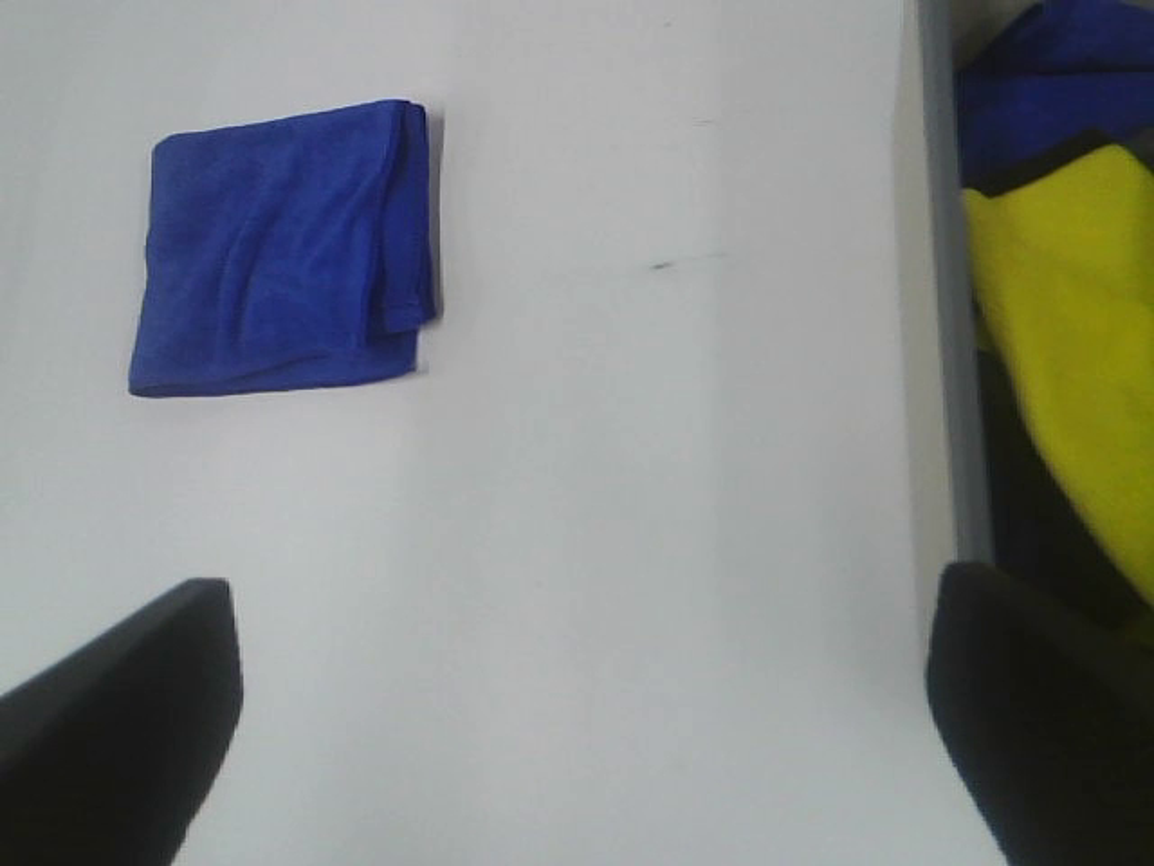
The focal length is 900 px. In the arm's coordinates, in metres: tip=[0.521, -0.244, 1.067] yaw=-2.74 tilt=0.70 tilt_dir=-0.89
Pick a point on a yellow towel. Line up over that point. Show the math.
Yellow towel: at (1059, 244)
Going straight down, the gripper lands at: (719, 671)
Gap right in the picture ≈ 0.145 m
Gap up in the picture ≈ 0.160 m
Picture right, in the arm's axes = (cos(yaw), sin(yaw)) = (cos(-2.74), sin(-2.74)) = (-0.920, -0.391)
Picture up, in the arm's axes = (-sin(yaw), cos(yaw)) = (0.391, -0.920)
Move = gap right × picture right + gap up × picture up = 0.145 × (-0.920, -0.391) + 0.160 × (0.391, -0.920) = (-0.071, -0.204) m
New position = tip + move = (0.521, -0.244) + (-0.071, -0.204) = (0.450, -0.448) m
Length of the move = √((-0.071)² + (-0.204)²) = 0.216 m
Lined up before moving (within 0.02 m)? 0.216 ≥ 0.02, so no
